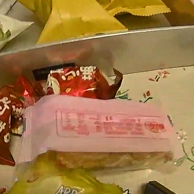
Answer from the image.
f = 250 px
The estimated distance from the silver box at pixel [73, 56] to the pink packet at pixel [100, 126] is 6 cm.
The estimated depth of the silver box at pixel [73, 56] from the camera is 18 cm.
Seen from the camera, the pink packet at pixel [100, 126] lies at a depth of 14 cm.
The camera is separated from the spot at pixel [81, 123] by 13 cm.
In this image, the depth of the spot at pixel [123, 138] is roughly 14 cm.
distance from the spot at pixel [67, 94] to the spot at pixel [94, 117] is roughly 3 cm
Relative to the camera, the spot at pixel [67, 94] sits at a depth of 17 cm.
